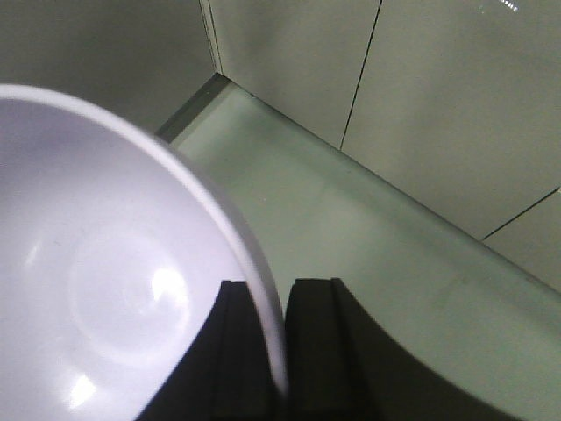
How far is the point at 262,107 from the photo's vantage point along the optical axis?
1330 mm

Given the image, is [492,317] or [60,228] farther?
[492,317]

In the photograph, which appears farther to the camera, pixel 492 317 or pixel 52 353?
pixel 492 317

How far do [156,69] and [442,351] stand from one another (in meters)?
0.957

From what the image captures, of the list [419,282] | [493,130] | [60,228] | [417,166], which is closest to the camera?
[60,228]

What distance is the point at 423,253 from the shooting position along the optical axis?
1.158m

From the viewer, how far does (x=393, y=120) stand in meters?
0.873

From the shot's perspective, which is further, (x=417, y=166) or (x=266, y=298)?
(x=417, y=166)

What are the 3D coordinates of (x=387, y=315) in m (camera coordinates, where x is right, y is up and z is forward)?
(0.272, -0.299, 1.095)

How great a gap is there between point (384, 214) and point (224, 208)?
114.3 cm

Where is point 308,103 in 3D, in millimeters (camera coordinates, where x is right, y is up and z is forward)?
(67, 219, 1024)

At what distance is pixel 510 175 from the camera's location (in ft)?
2.564

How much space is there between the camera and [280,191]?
4.018 ft

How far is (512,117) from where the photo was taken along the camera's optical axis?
26.77 inches

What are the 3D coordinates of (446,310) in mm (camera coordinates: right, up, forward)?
(420, -289, 1101)

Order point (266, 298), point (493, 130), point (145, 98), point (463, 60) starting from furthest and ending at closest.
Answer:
1. point (145, 98)
2. point (493, 130)
3. point (463, 60)
4. point (266, 298)

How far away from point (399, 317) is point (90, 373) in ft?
3.379

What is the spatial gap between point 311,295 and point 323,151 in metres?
1.190

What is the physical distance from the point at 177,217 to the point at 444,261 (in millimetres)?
1123

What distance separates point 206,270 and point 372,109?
0.796 m

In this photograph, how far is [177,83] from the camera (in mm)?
1111

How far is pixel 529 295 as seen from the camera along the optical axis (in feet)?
3.672

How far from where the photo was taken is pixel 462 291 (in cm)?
112.0
